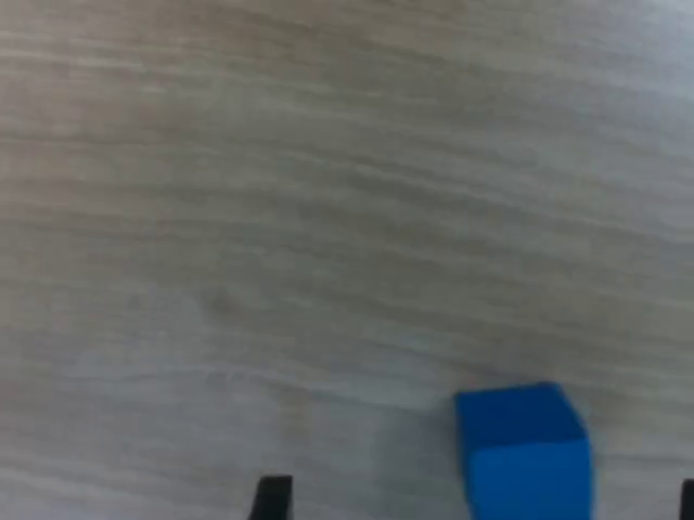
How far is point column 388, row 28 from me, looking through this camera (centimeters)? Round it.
Roughly 14 cm.

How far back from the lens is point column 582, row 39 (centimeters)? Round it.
Roughly 14 cm from the viewpoint.

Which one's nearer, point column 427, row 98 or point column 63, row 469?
It's point column 427, row 98.

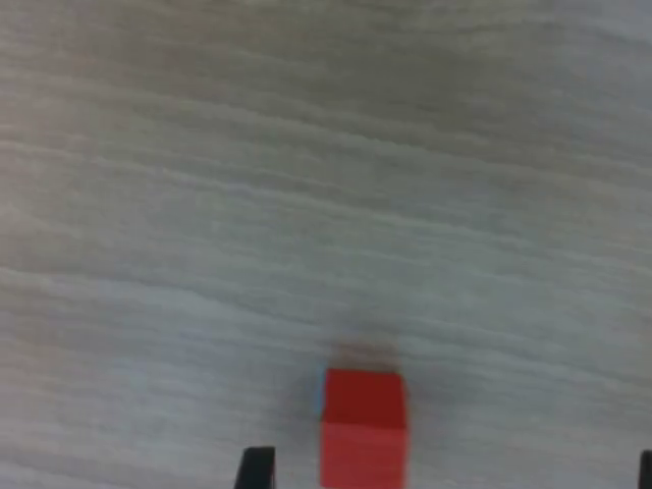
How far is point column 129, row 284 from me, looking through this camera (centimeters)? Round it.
Roughly 19 cm.

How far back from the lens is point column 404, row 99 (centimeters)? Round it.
Roughly 17 cm from the viewpoint.

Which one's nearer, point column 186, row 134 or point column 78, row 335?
It's point column 186, row 134.

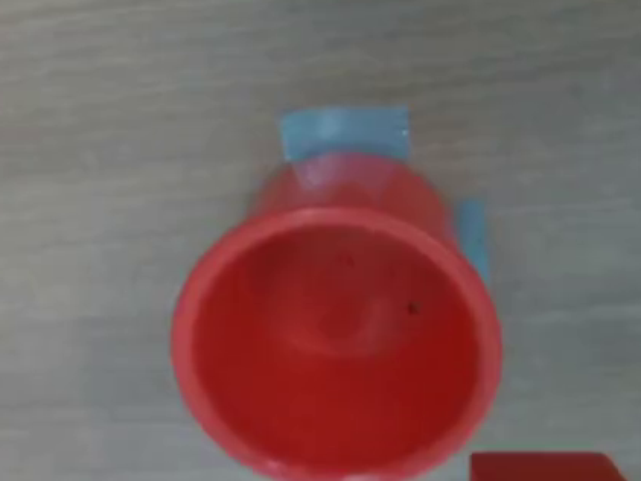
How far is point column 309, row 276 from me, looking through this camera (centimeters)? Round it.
Roughly 33 cm.

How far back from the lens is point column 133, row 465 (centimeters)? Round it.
Roughly 38 cm from the viewpoint.

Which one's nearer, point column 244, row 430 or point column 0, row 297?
It's point column 244, row 430.

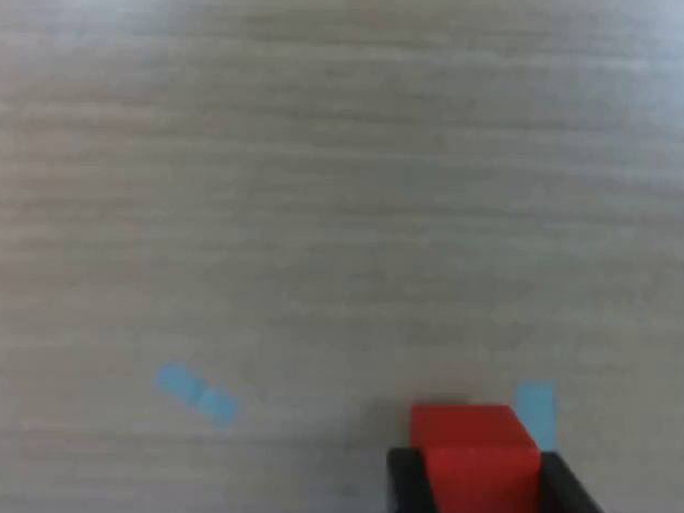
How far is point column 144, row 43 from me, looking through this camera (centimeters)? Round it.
Roughly 16 cm.

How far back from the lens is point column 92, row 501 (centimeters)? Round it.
Roughly 19 cm from the viewpoint.

